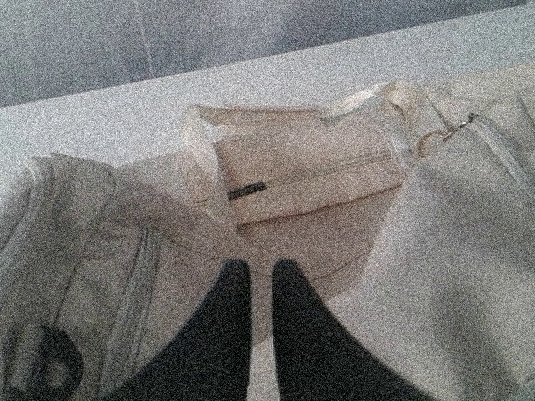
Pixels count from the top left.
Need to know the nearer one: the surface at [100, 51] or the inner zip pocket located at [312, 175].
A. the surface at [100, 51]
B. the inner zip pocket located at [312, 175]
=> B
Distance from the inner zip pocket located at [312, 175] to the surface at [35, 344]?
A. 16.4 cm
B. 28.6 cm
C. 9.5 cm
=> B
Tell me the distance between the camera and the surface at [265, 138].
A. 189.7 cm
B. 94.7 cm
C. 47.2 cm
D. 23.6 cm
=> C
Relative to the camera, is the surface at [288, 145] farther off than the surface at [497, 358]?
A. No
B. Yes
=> B
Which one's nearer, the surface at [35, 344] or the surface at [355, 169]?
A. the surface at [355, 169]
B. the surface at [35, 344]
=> B
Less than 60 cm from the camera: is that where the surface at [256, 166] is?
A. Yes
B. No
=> A
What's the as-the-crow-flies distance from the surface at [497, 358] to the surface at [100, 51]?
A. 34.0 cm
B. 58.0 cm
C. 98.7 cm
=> B
